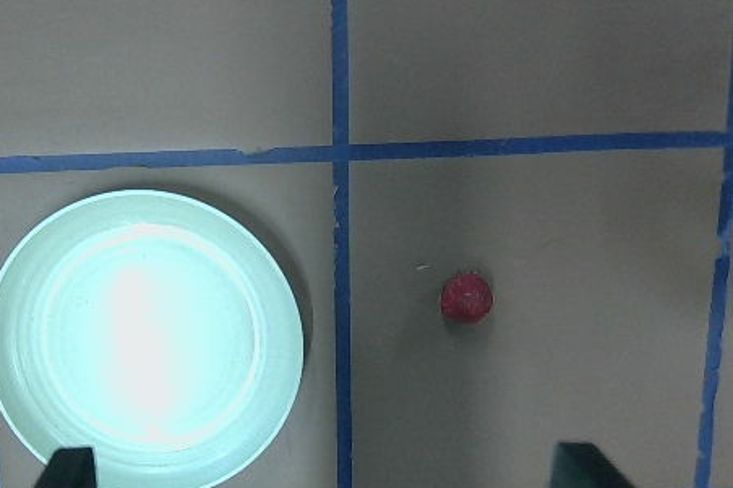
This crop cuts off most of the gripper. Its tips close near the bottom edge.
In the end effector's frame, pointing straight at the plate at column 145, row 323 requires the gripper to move down.
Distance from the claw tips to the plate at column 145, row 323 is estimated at 0.335 m.
